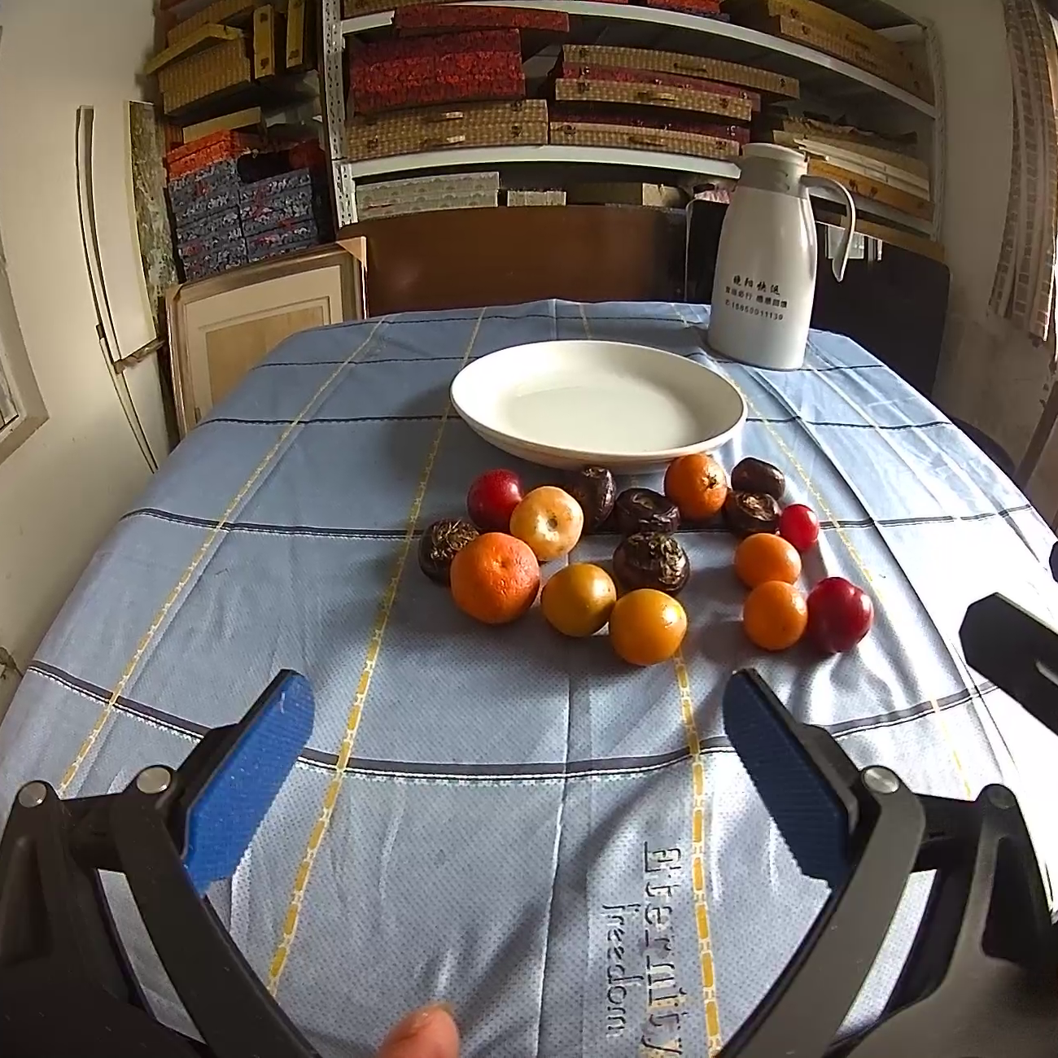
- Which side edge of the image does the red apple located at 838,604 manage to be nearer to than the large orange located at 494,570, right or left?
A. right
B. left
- A. right
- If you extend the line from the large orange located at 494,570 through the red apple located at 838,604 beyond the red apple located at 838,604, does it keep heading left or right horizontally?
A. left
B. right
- B. right
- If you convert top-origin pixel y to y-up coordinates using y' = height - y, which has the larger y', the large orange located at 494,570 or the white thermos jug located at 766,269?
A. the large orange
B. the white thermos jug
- B. the white thermos jug
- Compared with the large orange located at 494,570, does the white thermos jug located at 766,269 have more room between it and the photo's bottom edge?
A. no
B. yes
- B. yes
